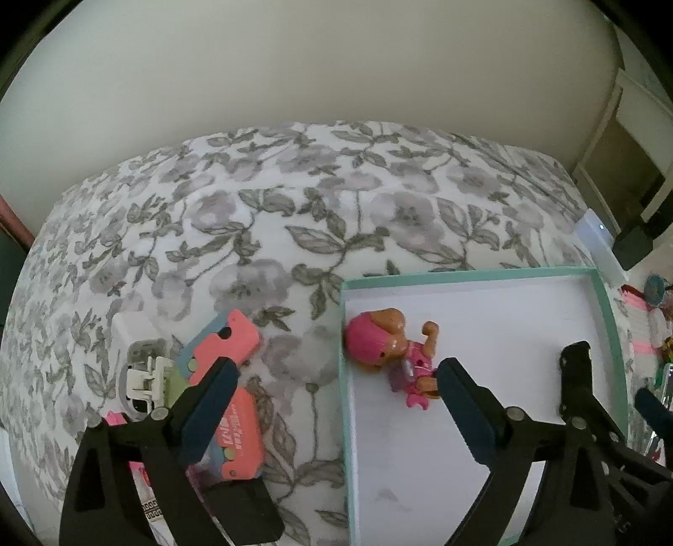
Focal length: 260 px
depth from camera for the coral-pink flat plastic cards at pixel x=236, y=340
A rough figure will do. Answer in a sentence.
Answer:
Seen from the camera, the coral-pink flat plastic cards at pixel x=236, y=340 lie at a depth of 18 cm.
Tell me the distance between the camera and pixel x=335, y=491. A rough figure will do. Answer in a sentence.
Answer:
The image puts pixel x=335, y=491 at a depth of 14 cm.
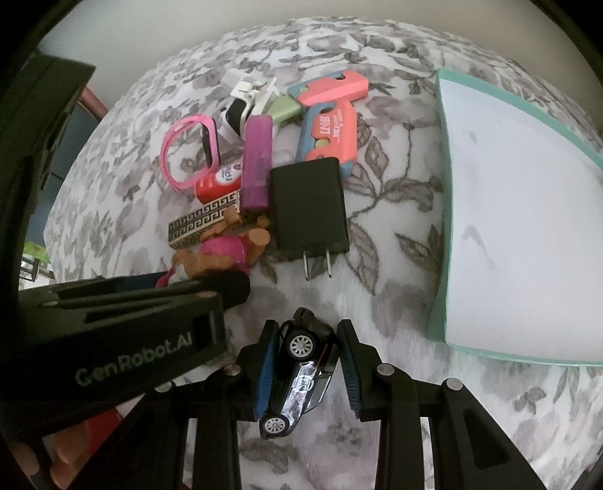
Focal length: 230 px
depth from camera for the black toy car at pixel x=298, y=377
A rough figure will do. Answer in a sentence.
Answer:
Seen from the camera, the black toy car at pixel x=298, y=377 lies at a depth of 10 cm.
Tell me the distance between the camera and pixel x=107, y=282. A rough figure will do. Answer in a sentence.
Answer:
The image puts pixel x=107, y=282 at a depth of 9 cm.
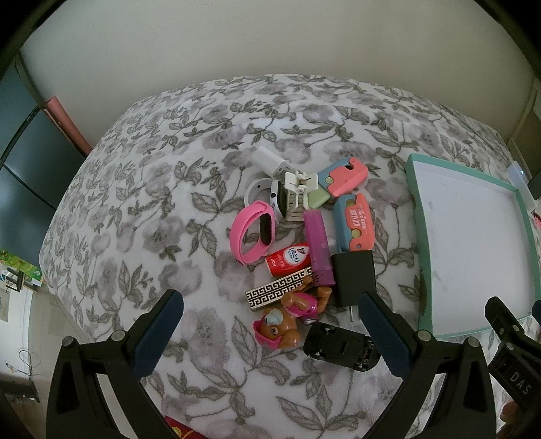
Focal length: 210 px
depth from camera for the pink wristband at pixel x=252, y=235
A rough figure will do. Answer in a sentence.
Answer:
Seen from the camera, the pink wristband at pixel x=252, y=235 lies at a depth of 24 cm.
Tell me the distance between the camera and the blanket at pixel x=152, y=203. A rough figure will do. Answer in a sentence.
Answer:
The image puts the blanket at pixel x=152, y=203 at a depth of 30 cm.
